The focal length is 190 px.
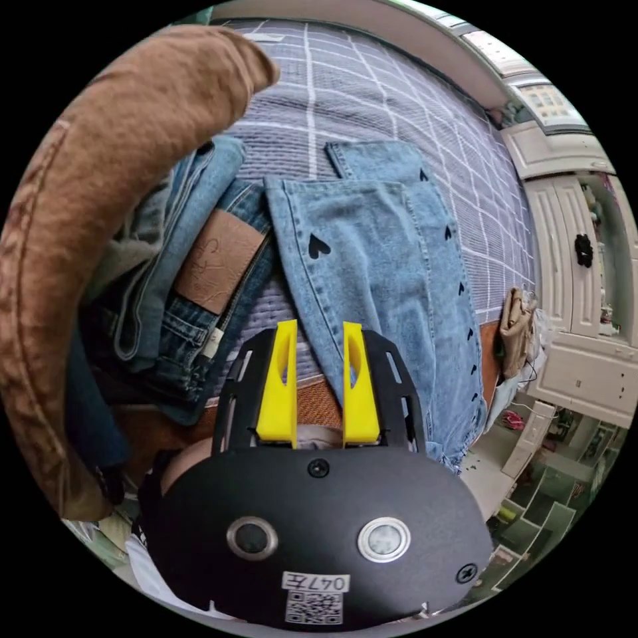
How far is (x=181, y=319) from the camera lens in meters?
0.317

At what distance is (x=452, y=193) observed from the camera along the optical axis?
71.8 cm

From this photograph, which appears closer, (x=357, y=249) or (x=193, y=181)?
(x=193, y=181)

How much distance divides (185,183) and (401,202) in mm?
641

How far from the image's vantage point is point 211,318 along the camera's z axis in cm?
35.3

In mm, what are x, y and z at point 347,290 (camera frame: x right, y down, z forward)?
(73, -93, 494)

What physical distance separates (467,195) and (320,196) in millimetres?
1097

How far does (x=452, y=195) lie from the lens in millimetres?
720

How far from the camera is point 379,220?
1.697ft

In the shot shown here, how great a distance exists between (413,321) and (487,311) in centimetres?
84.9

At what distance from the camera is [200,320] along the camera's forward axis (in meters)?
0.338

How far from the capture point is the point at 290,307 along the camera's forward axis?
476 millimetres

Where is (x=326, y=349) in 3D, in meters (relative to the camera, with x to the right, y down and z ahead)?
(0.016, 0.062, 0.484)

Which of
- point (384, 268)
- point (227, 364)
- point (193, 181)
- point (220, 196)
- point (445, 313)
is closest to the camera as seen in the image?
point (193, 181)

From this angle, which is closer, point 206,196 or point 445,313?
point 206,196

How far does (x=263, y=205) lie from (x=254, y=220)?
44 millimetres

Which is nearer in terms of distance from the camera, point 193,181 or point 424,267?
point 193,181

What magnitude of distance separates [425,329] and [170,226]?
787 mm

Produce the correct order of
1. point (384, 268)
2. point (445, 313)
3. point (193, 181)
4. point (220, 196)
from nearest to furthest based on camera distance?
point (193, 181)
point (220, 196)
point (384, 268)
point (445, 313)

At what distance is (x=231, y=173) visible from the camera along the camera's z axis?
0.297 metres

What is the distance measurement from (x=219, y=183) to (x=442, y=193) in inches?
38.90

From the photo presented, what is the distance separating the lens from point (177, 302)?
32.2 centimetres

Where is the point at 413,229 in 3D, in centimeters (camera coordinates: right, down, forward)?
(33.2, -34.1, 56.8)
